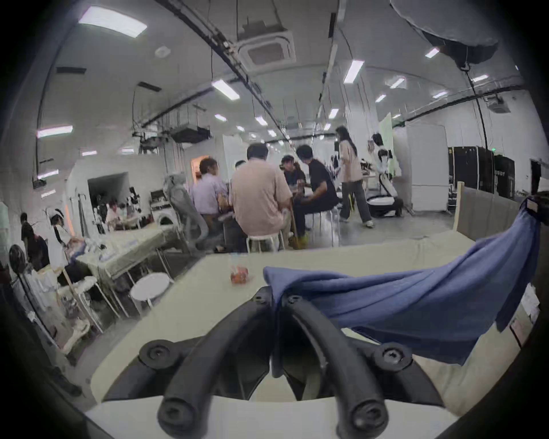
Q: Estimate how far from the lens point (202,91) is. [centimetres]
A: 309.2
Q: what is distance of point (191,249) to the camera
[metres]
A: 1.514
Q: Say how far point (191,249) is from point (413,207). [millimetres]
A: 3680
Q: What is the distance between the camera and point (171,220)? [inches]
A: 84.1
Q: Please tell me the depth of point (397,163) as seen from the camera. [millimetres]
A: 2603
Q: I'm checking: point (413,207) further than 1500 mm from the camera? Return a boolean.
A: true
